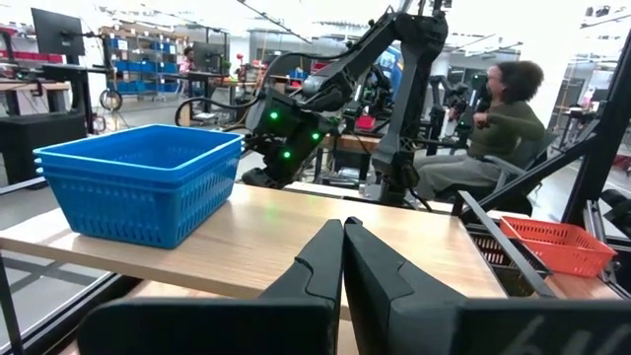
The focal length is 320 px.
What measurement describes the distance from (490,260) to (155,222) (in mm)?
297

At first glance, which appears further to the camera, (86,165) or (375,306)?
(86,165)

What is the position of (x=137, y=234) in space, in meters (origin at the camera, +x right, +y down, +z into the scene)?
(-0.143, 0.043, 0.252)

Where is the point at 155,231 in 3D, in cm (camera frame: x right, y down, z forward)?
(-12.7, 4.0, 24.8)

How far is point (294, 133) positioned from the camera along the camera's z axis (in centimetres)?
53.5

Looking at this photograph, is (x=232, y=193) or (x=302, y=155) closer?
(x=232, y=193)

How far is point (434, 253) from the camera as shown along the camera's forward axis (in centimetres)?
28.7

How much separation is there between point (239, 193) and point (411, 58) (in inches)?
16.44

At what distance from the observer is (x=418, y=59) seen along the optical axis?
1.916ft

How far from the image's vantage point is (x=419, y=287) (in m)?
0.062

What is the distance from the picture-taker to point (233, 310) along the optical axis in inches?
1.31

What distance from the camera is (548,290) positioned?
7.62 inches

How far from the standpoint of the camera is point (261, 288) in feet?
0.730

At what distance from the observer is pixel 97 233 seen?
0.847 ft

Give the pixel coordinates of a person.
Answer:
(503, 129)

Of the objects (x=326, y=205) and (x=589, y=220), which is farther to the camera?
(x=589, y=220)

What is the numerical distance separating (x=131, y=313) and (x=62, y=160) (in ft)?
0.855

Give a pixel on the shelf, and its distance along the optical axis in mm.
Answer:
[297,227], 311 mm
